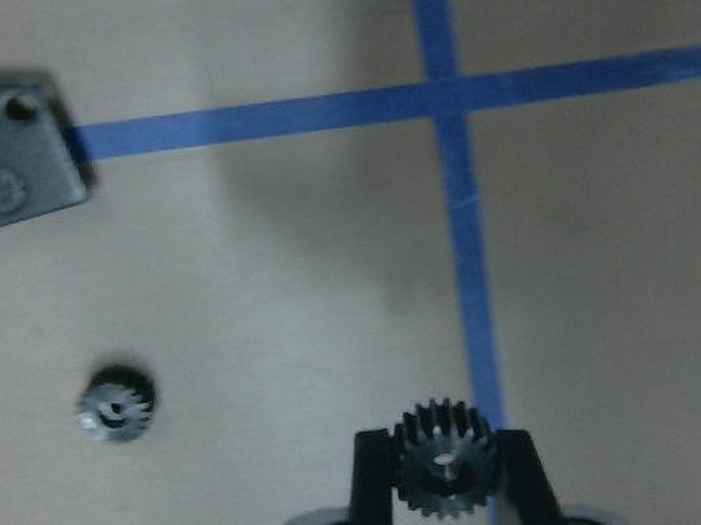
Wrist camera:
Input: From where this photo was taken, how far away is the small black toothed bearing gear at [446, 446]?
[1] 3.9 inches [2] 5.7 inches
Output: 2
Input: the small black toothed bearing gear at [446, 446], width
Output: 0.8 inches
